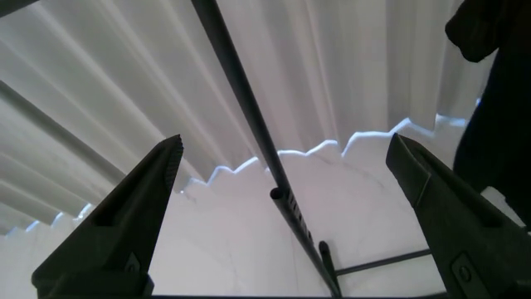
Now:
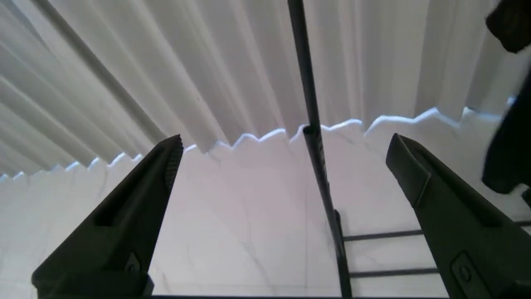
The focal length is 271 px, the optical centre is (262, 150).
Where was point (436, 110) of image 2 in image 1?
[408, 120]
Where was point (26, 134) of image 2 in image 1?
out of view
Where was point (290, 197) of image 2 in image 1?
[274, 231]
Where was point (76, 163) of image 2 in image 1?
[37, 222]
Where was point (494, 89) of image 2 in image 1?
[461, 94]
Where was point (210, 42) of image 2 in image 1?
[165, 82]
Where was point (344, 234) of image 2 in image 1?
[336, 268]
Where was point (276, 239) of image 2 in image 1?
[265, 282]
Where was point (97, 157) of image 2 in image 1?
[60, 212]
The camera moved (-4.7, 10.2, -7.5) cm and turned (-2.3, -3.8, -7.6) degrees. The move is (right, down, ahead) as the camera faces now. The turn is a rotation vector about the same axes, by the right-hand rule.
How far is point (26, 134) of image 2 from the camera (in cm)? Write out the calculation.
In image 1: out of view, so can't triangulate
Depth ≈ 159.6 cm
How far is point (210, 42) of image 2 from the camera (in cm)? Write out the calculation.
In image 1: (165, 82)
Lens distortion: small
Without the rotation = (165, 82) rotated by (2.3, 3.8, 7.6) degrees = (194, 61)
Parallax in y = 61 - 42 = 19 px
Pixels from centre = 61 - 150 = -89 px
Depth = (focal length × move down - pixels from centre × move ahead) / parallax = (271 × 10.2 - (-89) × (-7.5)) / 19 = (2764.2 - 667.5) / 19 = 2096.7 / 19 = 110.4 cm
